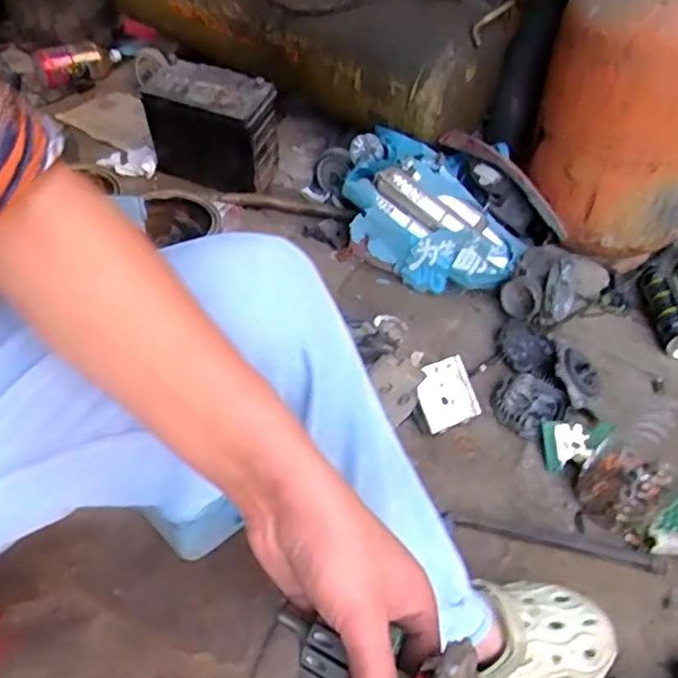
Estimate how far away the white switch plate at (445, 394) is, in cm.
84.0
